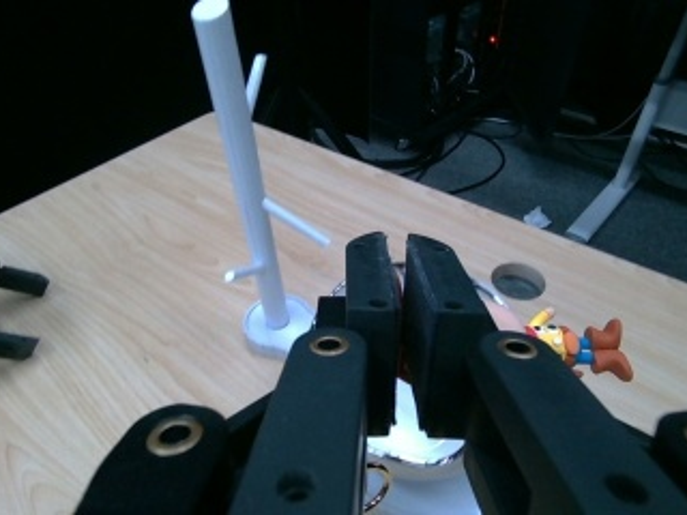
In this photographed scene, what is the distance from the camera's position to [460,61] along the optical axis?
5.661 ft

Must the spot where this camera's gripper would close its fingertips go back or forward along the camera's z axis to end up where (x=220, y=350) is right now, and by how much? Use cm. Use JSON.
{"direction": "forward", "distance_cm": 28.7}

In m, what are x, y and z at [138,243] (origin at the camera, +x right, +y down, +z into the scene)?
(-0.222, -0.015, 0.513)

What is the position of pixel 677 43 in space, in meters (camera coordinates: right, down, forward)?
(0.892, -0.571, 1.208)

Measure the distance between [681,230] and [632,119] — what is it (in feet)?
1.66

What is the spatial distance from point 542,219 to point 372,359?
1524 mm

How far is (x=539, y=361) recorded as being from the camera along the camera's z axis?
67 mm

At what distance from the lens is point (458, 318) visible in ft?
0.25

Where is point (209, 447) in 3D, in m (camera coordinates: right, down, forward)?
(-0.016, 0.022, 0.055)

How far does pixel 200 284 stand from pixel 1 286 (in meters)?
0.18

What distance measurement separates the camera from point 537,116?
164.9 centimetres

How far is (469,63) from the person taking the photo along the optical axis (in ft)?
5.71

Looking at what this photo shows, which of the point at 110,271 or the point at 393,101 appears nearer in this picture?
the point at 110,271

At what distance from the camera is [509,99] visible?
186.1 cm

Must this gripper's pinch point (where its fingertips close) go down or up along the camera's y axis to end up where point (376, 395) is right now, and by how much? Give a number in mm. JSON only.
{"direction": "down", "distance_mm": 18}

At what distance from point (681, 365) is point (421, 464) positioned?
250 mm

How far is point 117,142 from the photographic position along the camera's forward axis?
1.11m

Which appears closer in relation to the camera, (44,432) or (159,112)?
(44,432)

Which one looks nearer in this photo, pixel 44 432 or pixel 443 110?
pixel 44 432

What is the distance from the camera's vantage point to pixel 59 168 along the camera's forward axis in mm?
1016

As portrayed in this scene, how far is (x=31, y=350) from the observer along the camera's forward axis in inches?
15.79

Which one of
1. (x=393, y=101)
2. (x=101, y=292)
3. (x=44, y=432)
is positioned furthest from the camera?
(x=393, y=101)

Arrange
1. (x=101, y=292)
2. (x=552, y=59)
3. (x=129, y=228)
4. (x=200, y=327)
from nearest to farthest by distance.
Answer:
1. (x=200, y=327)
2. (x=101, y=292)
3. (x=129, y=228)
4. (x=552, y=59)

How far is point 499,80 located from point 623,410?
1.78 meters

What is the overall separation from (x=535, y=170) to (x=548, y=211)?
24.2cm

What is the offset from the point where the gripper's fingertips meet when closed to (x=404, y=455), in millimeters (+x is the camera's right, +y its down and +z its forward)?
(21, 100, 137)

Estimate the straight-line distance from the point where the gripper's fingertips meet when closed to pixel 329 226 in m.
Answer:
0.40
